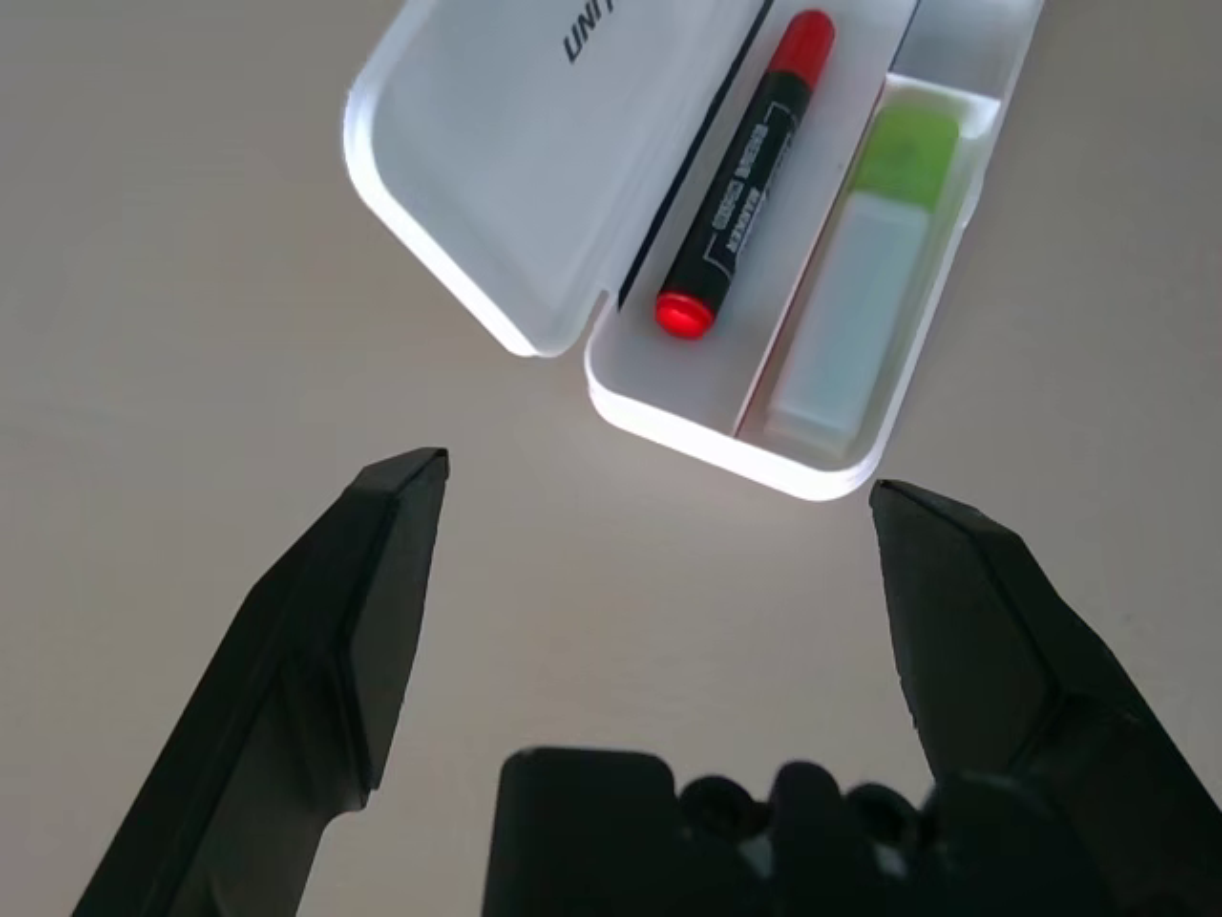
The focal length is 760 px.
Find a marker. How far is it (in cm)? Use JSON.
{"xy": [697, 281], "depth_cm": 21.7}
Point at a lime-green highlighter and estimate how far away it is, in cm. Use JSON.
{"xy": [875, 247], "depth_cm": 22.7}
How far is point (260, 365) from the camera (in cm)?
24.3
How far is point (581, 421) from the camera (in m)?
0.223
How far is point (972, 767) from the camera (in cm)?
8.8
